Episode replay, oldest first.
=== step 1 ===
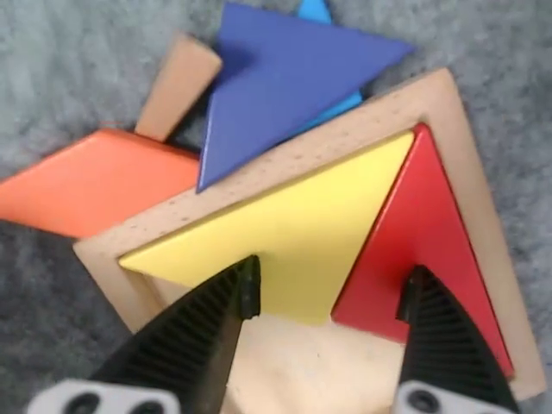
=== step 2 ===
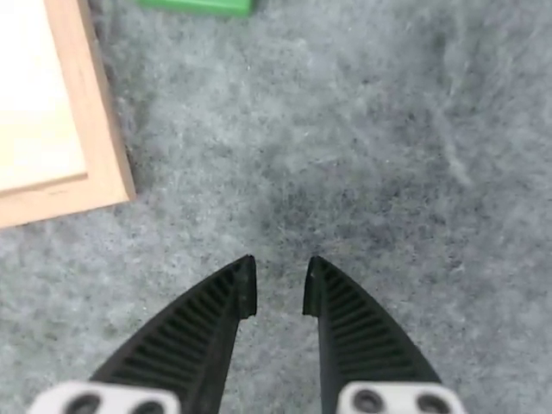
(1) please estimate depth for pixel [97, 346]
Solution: 14.3 centimetres.
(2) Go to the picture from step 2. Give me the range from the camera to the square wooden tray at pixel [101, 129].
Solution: Roughly 12.9 centimetres from the viewpoint.
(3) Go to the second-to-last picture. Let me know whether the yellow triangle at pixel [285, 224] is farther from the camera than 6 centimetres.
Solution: yep
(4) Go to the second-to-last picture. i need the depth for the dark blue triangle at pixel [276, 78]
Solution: 10.9 centimetres, roughly.
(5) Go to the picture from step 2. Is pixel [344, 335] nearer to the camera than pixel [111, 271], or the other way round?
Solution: The closer one is pixel [344, 335].
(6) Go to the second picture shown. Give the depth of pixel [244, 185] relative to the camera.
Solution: Approximately 13.8 centimetres.
